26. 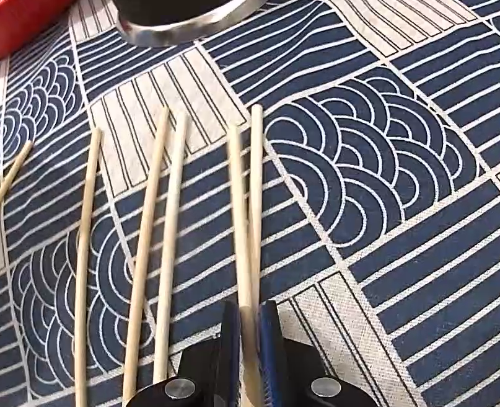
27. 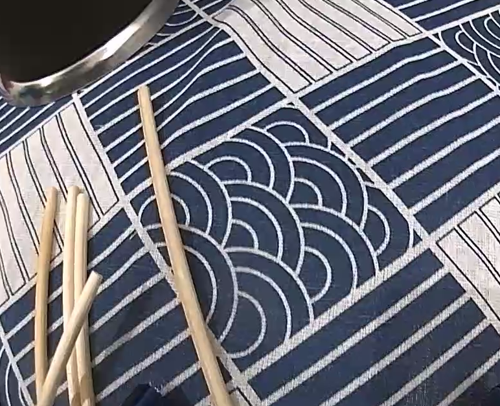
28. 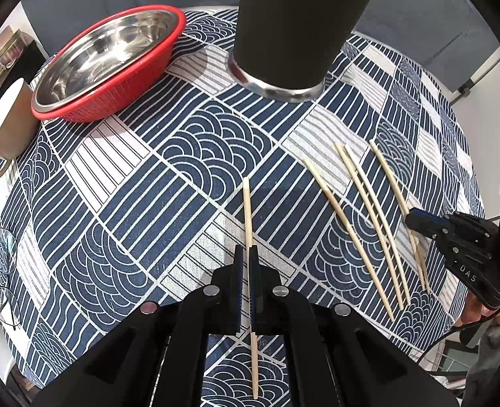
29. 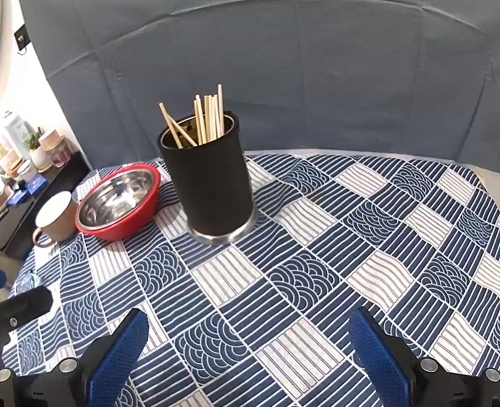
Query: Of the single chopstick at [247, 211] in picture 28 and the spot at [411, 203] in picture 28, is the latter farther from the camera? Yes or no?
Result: yes
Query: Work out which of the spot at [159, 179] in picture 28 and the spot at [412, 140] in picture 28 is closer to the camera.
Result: That would be the spot at [159, 179] in picture 28.
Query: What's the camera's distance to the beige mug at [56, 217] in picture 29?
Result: 41.4 centimeters or so.
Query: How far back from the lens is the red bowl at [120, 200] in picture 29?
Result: It's roughly 48.0 centimeters from the lens.
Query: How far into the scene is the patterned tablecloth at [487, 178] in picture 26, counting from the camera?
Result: Maybe 13.3 centimeters.
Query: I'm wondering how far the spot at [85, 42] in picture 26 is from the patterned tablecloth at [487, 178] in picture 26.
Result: Approximately 26.6 centimeters.
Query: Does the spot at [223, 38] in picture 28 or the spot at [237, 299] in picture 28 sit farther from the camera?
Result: The spot at [223, 38] in picture 28.
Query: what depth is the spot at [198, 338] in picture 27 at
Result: Approximately 11.4 centimeters.
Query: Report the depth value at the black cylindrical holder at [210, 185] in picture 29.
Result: Roughly 32.8 centimeters from the viewpoint.
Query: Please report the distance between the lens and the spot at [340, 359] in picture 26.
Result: It's about 12.0 centimeters away.
